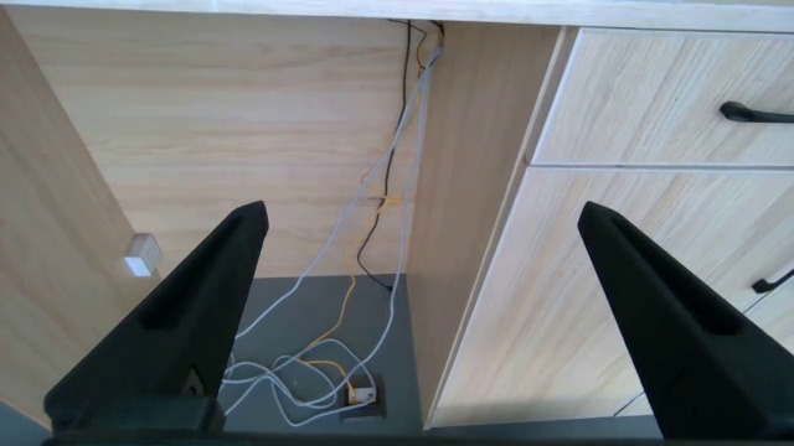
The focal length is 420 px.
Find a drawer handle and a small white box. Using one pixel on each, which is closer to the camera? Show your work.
Drawer handle: at (757, 114), depth ≈ 35.6 cm
Small white box: at (143, 254), depth ≈ 103.5 cm
Depths: 35.6 < 103.5
Closer to the camera: drawer handle
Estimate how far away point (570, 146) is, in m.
0.378
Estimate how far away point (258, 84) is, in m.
0.830
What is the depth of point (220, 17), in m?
0.744
